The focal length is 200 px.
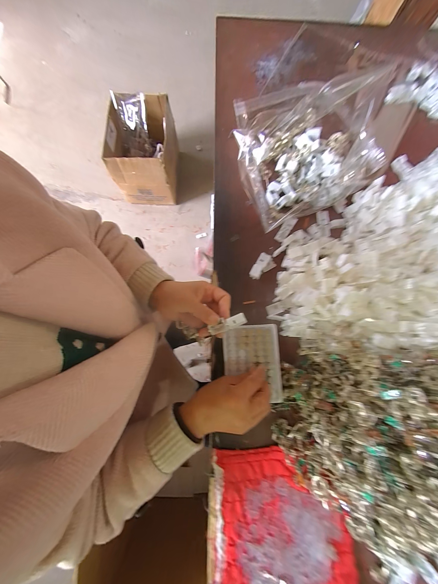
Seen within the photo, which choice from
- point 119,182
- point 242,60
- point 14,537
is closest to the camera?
point 14,537

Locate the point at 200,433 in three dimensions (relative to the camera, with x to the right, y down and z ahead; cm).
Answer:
(-2.6, 20.0, 28.7)

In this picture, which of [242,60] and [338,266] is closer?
[338,266]

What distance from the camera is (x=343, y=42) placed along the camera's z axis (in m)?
0.485

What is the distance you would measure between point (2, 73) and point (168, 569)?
275.2 centimetres

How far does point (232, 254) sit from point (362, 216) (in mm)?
262

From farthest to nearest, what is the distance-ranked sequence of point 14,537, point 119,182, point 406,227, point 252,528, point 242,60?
point 119,182, point 242,60, point 406,227, point 252,528, point 14,537

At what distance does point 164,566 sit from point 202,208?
146.9 cm

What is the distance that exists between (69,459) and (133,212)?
122.0 cm

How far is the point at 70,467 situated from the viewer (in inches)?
7.29

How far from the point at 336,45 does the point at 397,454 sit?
839mm

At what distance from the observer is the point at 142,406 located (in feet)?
1.359

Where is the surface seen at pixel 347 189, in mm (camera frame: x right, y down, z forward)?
(252, -201, 398)

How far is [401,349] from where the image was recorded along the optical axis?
1.034 ft

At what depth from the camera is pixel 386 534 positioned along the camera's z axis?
26.5 cm

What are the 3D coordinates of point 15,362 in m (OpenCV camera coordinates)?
(-0.170, 0.059, 0.169)

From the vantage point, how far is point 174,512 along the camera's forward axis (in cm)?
82.1

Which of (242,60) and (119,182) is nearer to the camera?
(242,60)

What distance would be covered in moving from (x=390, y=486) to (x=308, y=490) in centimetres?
11.8

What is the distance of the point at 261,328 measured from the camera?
36.3cm

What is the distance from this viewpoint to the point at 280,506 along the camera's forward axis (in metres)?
0.328

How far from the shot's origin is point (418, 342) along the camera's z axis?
1.030 ft

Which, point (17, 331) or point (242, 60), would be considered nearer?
point (17, 331)
